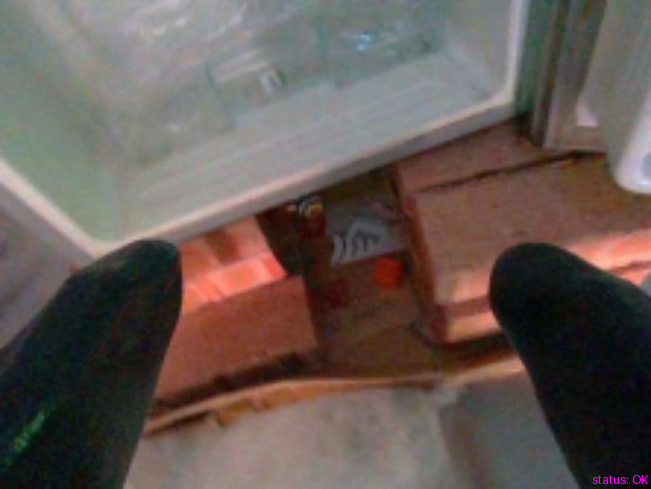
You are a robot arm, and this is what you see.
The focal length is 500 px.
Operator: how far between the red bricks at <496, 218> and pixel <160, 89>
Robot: 12.6 inches
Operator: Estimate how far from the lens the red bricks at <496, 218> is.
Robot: 17.1 inches
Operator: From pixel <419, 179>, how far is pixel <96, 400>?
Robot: 16.9 inches
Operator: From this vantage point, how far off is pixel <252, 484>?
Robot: 21.8 inches
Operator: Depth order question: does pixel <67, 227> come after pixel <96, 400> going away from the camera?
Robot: yes
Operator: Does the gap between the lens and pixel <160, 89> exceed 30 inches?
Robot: no
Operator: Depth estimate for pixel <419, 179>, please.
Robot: 18.5 inches
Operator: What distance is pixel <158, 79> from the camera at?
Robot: 17.6 inches
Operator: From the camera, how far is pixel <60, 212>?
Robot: 16.2 inches
